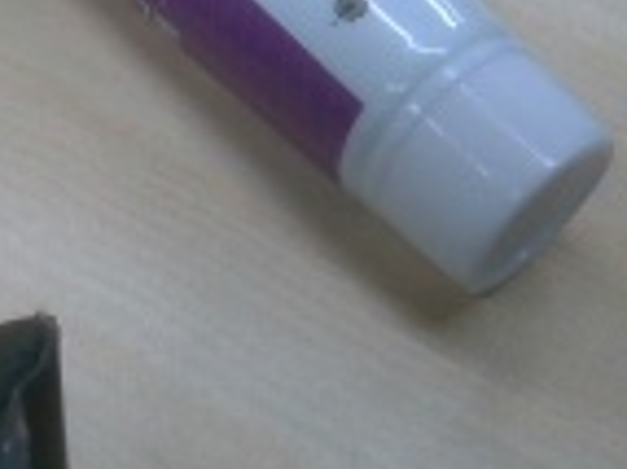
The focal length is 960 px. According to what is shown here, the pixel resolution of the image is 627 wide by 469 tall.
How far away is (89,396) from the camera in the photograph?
0.419 ft

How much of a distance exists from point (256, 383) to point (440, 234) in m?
0.033

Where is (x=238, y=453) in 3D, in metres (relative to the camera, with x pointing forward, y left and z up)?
(0.124, 0.010, -0.029)

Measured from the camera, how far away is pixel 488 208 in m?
0.116

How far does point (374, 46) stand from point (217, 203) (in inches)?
1.44

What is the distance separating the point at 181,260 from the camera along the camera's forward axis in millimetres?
139

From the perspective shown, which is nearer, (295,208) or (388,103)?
(388,103)

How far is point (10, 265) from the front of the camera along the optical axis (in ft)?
0.452

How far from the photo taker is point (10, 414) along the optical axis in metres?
0.078

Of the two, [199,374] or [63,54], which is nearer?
[199,374]

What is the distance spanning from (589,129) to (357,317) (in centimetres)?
4.1

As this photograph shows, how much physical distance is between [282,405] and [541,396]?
0.116 feet

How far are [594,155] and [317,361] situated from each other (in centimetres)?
4.5

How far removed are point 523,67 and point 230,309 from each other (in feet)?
0.168

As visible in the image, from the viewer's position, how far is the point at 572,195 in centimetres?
12.2

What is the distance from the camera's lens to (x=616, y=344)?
0.440 feet

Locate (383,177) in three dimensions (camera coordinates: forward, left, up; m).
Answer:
(0.122, -0.009, 0.007)

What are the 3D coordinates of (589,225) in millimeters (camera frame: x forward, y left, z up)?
(144, -41, 1)

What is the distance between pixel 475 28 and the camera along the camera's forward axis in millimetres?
123

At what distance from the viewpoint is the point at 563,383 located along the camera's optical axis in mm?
131

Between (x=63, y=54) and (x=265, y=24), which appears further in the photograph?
(x=63, y=54)
